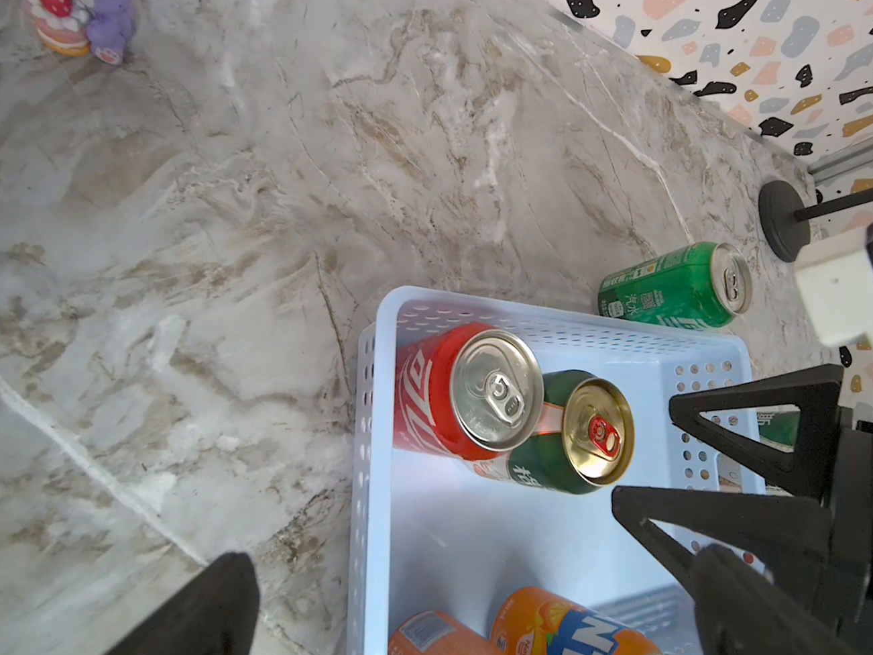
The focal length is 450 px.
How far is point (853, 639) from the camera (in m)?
0.13
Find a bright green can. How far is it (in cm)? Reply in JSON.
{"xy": [688, 288], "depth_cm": 34.1}
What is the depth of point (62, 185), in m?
0.23
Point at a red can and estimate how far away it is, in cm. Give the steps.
Location: (469, 378)
Edge pixels: (396, 388), (542, 395)
Size in pixels = sqrt((542 - 396)^2 + (395 - 388)^2) = 146 px
Real size ≈ 7.5 cm
Distance from the camera = focal length * real size / size in pixels = 450 * 7.5 / 146 = 23.1 cm
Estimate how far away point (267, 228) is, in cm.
28.5
